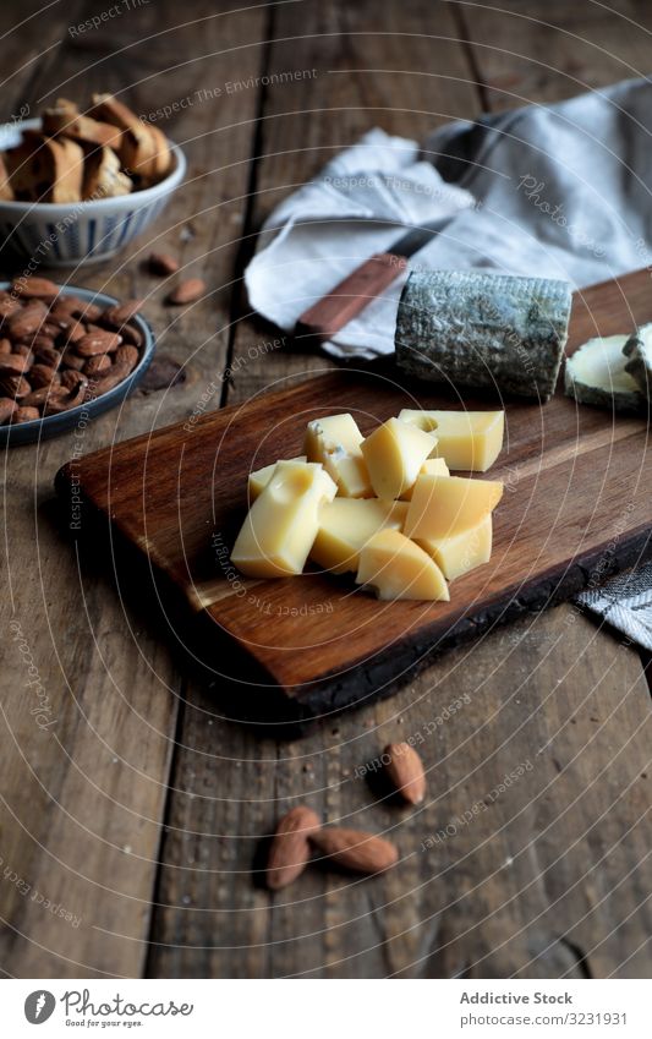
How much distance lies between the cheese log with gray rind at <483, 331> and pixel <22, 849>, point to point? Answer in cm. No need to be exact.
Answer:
approx 25 cm
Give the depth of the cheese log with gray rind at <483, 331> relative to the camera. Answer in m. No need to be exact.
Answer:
The camera is 0.58 m from the cheese log with gray rind at <483, 331>.
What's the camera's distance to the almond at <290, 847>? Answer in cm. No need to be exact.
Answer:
Its depth is about 46 cm.
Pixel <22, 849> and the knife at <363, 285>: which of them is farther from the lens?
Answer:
The knife at <363, 285>, it's more distant.
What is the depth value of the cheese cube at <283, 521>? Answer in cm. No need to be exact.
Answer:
Maybe 51 cm.
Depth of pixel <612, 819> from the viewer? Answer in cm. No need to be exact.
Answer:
Roughly 46 cm.
